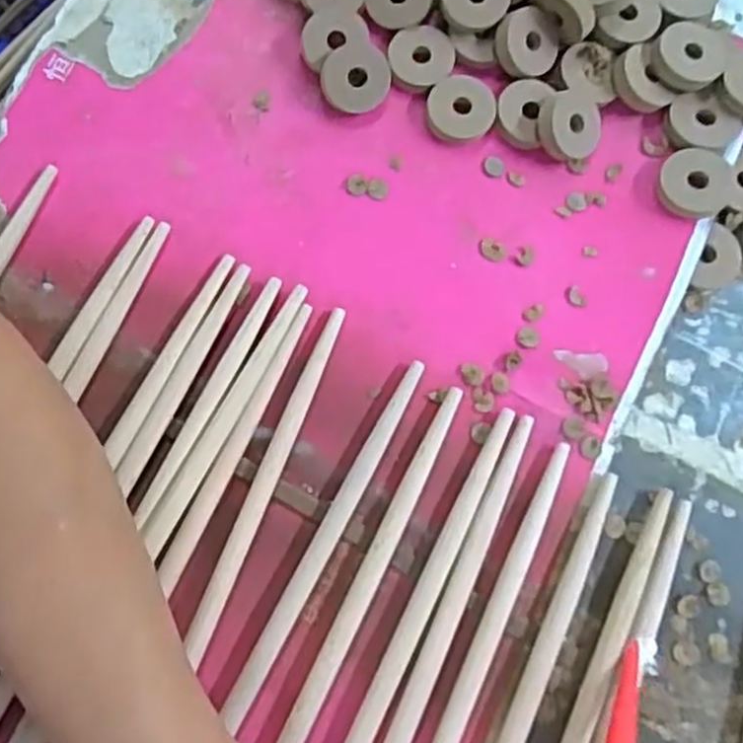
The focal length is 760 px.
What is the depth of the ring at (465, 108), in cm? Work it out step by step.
Edge pixels: (425, 107), (496, 107)
Real size ≈ 3.7 cm
Apparent size = 496 - 425 = 71 px
Depth = focal length × real size / apparent size = 760 × 3.7 / 71 = 39.6 cm
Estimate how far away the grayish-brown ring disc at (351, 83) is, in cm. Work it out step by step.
Edge pixels: (354, 42), (354, 116)
Real size ≈ 3.8 cm
Apparent size = 116 - 42 = 74 px
Depth = focal length × real size / apparent size = 760 × 3.8 / 74 = 39.0 cm
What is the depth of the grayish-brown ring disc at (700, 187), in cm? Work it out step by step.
Edge pixels: (656, 182), (734, 182)
Real size ≈ 4.0 cm
Apparent size = 734 - 656 = 78 px
Depth = focal length × real size / apparent size = 760 × 4.0 / 78 = 39.0 cm
